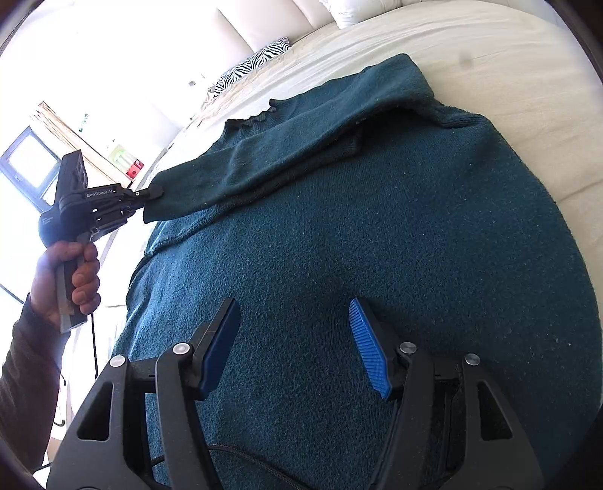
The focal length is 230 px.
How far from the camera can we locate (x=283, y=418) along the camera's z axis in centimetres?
10.4

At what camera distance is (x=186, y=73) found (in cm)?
150.8

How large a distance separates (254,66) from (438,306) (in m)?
1.54

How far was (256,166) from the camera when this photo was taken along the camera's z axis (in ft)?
0.77

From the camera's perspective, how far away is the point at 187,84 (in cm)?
160.4

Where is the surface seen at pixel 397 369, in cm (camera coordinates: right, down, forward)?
(3.7, 4.5, 6.8)

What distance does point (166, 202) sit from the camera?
254 millimetres

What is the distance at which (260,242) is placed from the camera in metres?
0.18

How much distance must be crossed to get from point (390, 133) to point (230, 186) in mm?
163

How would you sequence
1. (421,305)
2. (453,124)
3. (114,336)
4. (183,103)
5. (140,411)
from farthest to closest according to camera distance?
1. (183,103)
2. (114,336)
3. (453,124)
4. (421,305)
5. (140,411)

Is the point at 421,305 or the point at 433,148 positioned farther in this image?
the point at 433,148

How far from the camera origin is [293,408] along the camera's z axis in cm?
10.6

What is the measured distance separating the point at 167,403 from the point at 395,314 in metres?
0.11

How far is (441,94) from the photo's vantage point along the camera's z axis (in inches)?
5.88

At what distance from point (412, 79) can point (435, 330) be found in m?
0.20

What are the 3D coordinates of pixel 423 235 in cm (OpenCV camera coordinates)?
(7.6, -0.4, 12.3)

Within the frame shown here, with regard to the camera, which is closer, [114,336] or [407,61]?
[407,61]

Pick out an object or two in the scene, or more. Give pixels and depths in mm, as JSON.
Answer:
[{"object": "teal sweater", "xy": [376, 245], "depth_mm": 135}]
